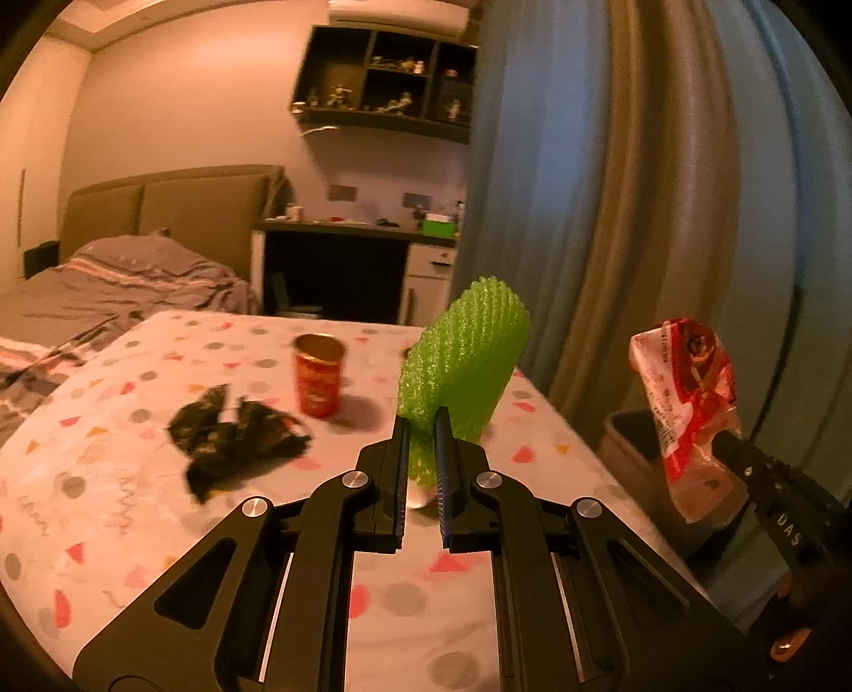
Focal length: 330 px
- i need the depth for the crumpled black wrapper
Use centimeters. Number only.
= 25.6
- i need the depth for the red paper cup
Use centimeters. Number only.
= 33.7
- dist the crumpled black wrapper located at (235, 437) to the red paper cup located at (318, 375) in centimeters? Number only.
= 11.5
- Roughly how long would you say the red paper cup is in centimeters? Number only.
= 10.4
